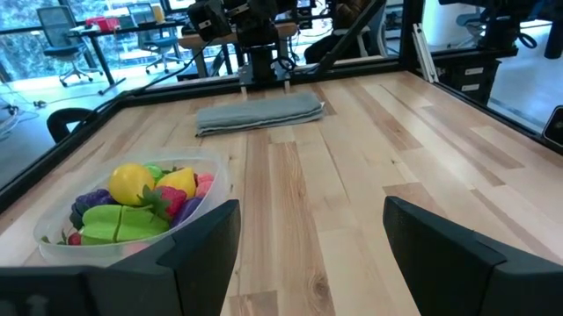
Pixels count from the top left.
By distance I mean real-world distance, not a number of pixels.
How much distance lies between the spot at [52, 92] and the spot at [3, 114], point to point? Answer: Approximately 64.2 cm.
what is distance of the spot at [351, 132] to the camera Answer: Approximately 46.5 cm.
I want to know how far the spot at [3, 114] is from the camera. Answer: Approximately 327.9 cm.
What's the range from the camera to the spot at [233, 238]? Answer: Approximately 9.5 cm.
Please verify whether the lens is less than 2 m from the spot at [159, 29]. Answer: No.
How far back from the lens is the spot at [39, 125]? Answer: Approximately 318.8 cm.
